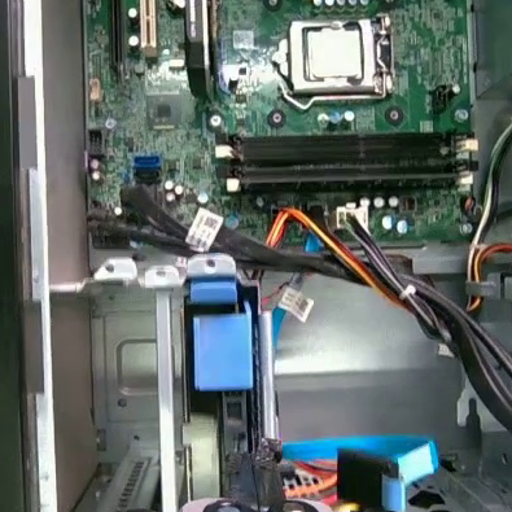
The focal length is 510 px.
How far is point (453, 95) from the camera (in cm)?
32.0
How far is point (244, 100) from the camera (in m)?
0.32
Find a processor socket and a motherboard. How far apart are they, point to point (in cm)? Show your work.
Processor socket: pixel (325, 58), depth ≈ 32.0 cm
Motherboard: pixel (262, 84), depth ≈ 32.4 cm
Difference across the image ≈ 4.2 cm
Depth difference = 32.4 - 32.0 = 0.4 cm
Total distance = √(difference across the image² + depth difference²) = √(4.2² + 0.4²) = 4.2 cm
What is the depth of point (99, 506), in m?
0.26
